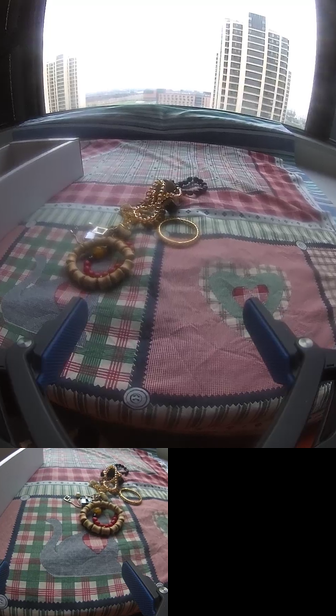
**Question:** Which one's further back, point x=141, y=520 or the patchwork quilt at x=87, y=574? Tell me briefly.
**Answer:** Looking at point x=141, y=520 and the patchwork quilt at x=87, y=574, the one further back is point x=141, y=520.

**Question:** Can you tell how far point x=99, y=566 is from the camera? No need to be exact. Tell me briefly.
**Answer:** From the viewpoint of this photo, point x=99, y=566 is 21cm away.

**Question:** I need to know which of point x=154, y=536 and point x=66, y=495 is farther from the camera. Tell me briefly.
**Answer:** Measured from the camera, the farther of point x=154, y=536 and point x=66, y=495 is point x=66, y=495.

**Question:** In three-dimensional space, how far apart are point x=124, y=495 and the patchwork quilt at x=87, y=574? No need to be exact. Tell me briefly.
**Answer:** The segment joining point x=124, y=495 and the patchwork quilt at x=87, y=574 has a length of 24cm.

